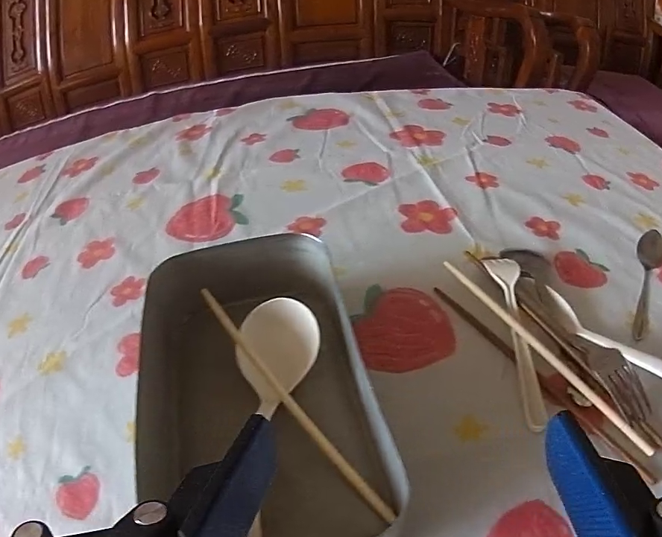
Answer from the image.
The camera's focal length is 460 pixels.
The camera sees the grey tray located at [329, 391] at a depth of 11 in.
Measured from the camera, the spot at pixel [314, 512] is 9 in away.
In the depth comparison of the spot at pixel [141, 141] and the cream spoon located at [279, 346], the closer one is the cream spoon located at [279, 346].
The spot at pixel [433, 512] has a depth from the camera of 8 in.
The scene depth at the spot at pixel [607, 436] is 9 in.
